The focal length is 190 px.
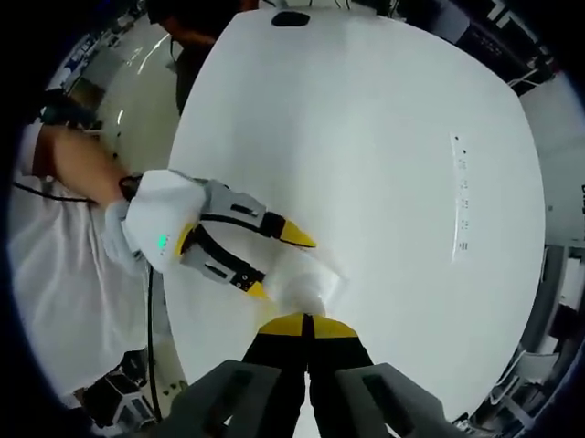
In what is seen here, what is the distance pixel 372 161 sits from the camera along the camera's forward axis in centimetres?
30.4

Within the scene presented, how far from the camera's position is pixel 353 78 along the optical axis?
0.307 m

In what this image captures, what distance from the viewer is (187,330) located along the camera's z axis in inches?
11.88

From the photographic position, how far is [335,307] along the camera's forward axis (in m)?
0.302

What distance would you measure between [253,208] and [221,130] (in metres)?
0.217

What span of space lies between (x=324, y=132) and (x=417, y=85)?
0.292 metres

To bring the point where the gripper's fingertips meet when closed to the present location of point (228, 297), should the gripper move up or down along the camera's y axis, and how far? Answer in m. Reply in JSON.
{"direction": "down", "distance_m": 0.075}

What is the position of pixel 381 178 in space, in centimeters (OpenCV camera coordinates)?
(13.9, -7.8, 30.4)

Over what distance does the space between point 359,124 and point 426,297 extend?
354 mm

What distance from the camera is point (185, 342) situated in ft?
0.989

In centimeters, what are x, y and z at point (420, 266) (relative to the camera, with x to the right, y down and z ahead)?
(22.1, 8.0, 30.2)

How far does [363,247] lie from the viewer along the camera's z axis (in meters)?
0.303

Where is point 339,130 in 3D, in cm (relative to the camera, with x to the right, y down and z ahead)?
(6.8, -16.4, 30.5)

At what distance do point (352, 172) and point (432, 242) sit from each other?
8.02 inches

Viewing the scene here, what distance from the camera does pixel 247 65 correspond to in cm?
30.9

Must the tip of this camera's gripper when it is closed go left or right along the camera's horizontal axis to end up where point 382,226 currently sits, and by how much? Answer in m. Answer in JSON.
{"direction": "right", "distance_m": 0.126}

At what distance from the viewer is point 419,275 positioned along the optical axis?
0.302 m

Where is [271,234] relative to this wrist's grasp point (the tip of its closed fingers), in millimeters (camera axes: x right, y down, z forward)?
(-42, -43, 77)

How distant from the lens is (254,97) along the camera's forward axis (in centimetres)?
30.7

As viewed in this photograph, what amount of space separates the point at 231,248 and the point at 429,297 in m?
0.385

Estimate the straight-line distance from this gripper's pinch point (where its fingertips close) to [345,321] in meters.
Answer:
0.221

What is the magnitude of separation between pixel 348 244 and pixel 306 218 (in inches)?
3.12
